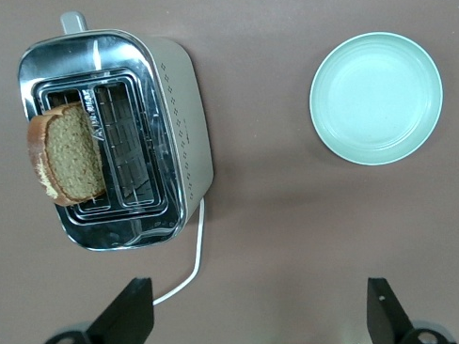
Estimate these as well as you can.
A gripper heading camera-right to come level with the toaster halts here. Which error is this, stopped short or overshot? Overshot.
Relative to the toaster, which way, right or left in the camera view, is the gripper's sideways misalignment? Right.
